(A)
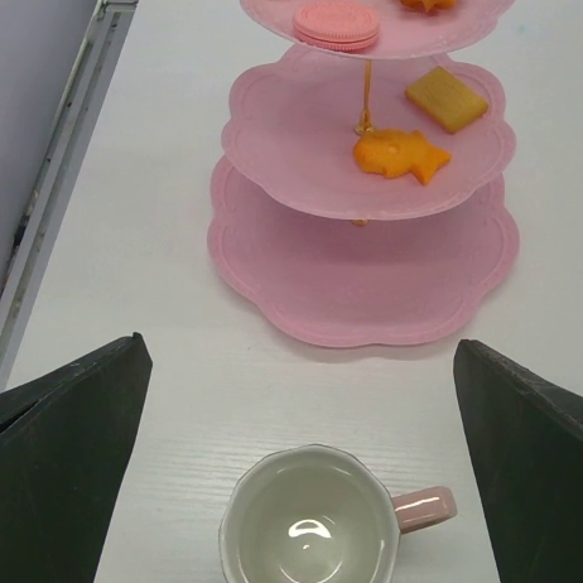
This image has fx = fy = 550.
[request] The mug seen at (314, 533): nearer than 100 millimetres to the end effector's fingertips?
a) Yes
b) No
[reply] b
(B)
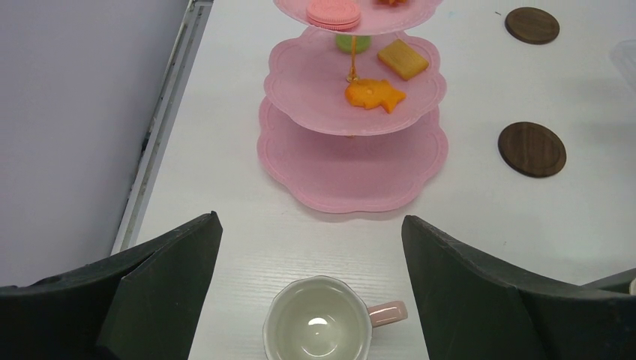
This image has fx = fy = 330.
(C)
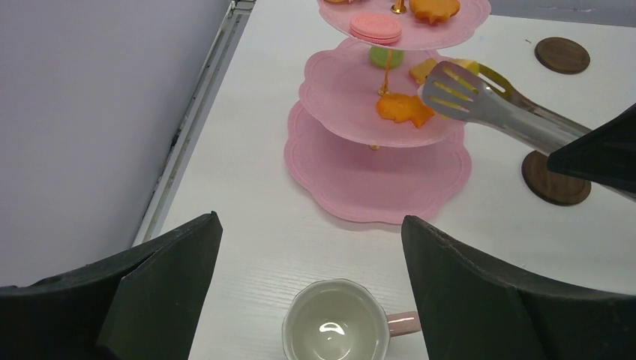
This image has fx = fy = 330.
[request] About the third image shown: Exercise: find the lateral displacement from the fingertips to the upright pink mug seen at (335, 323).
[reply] right by 16 millimetres
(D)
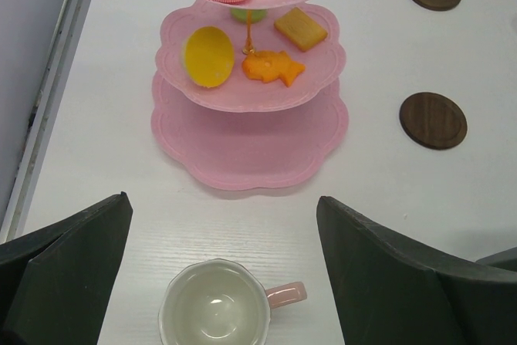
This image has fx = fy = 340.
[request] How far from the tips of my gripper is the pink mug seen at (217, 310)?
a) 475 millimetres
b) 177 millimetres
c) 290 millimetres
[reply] b
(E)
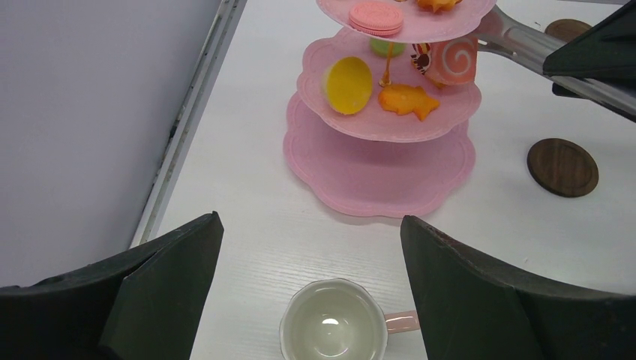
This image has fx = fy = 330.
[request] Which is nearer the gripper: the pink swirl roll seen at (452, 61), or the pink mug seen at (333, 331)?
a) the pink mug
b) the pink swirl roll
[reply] a
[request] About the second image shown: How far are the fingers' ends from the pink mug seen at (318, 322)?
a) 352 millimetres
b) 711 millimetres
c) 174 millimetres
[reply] c
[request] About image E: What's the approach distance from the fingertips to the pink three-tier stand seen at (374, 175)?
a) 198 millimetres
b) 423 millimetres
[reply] a
